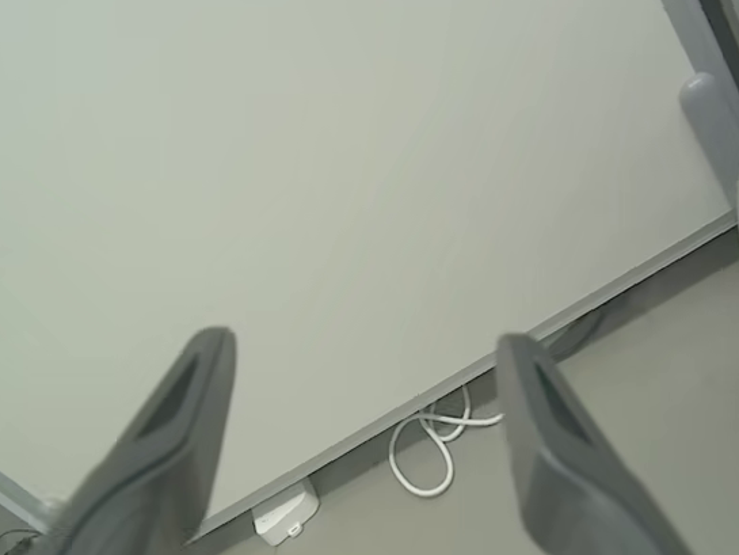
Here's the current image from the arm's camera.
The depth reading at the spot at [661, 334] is 77.5 centimetres.
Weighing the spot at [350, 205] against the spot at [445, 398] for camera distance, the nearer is the spot at [350, 205].
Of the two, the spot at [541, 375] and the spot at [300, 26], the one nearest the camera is the spot at [541, 375].
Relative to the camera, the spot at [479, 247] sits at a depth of 74.6 centimetres.
